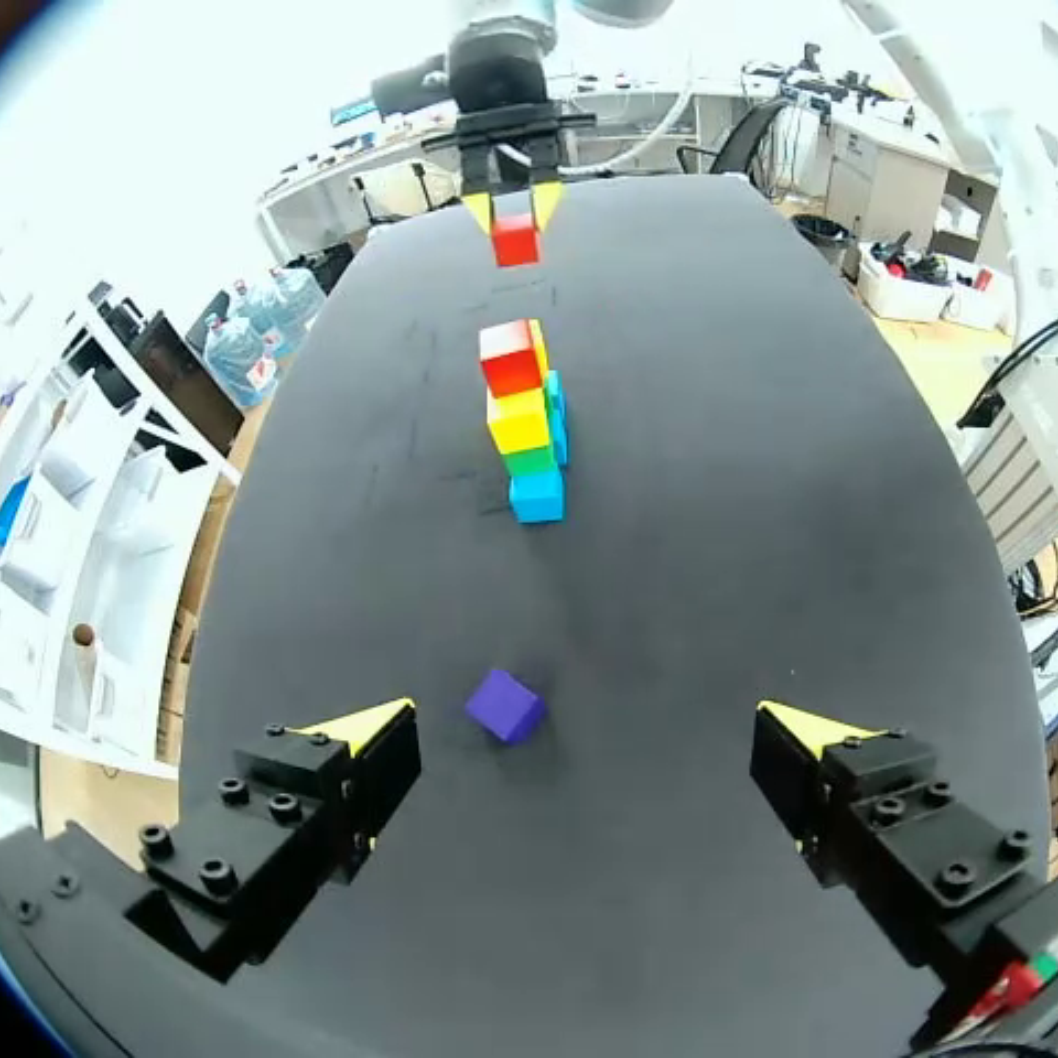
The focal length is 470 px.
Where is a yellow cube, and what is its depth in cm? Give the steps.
Pixel: (514, 417)
Endpoints: (487, 422), (547, 418)
Apparent size = √((547 − 487)² + (422 − 418)²) = 60 px
Real size ≈ 3.4 cm
Depth = focal length × real size ÷ apparent size = 470 × 3.4 ÷ 60 = 26.6 cm
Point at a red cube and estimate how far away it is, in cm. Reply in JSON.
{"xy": [510, 364], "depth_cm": 23.8}
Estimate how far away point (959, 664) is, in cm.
22.8
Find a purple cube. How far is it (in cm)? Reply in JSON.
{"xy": [505, 706], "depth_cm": 23.5}
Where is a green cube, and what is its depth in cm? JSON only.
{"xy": [534, 461], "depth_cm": 28.6}
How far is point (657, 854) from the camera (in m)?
0.21
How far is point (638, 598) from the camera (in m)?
0.28
